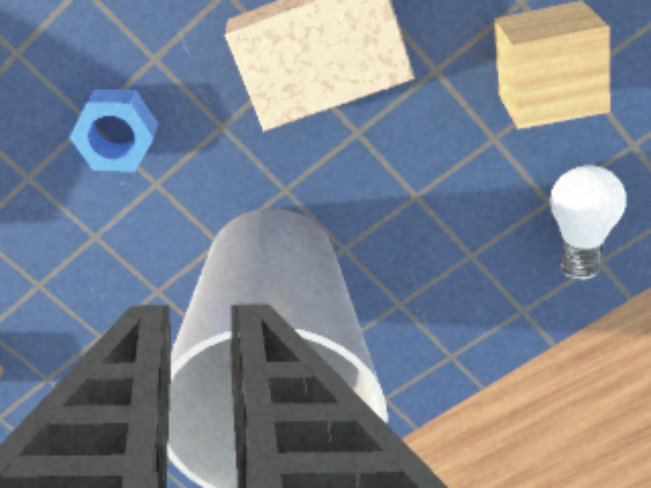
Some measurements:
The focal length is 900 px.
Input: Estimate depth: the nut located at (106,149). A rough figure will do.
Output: Approximately 16 in.
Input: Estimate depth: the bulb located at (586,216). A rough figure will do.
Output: Approximately 16 in.
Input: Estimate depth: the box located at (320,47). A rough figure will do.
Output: Approximately 14 in.
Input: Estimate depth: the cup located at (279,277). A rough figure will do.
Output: Approximately 14 in.
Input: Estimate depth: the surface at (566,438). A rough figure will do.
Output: Approximately 20 in.
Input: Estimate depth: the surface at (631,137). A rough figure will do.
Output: Approximately 16 in.
